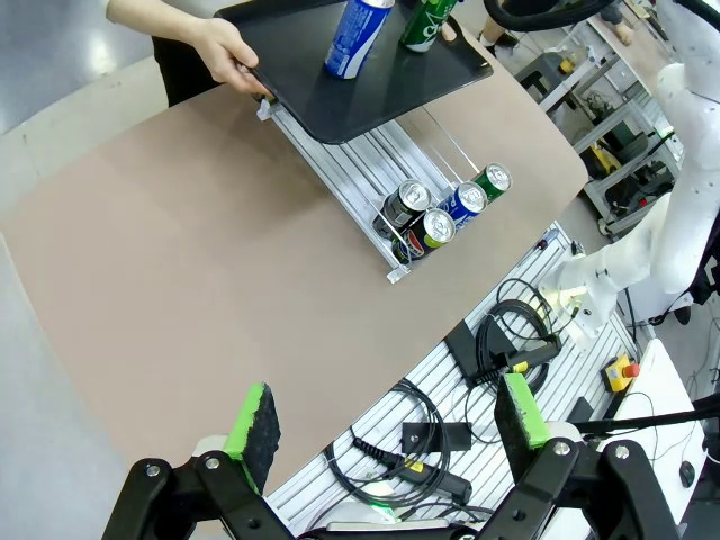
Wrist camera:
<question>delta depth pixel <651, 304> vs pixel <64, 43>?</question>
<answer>~0.45 m</answer>
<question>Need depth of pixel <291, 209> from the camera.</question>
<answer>~0.64 m</answer>
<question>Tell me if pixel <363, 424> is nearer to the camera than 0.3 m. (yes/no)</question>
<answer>no</answer>
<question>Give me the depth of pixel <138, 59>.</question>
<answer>~1.60 m</answer>
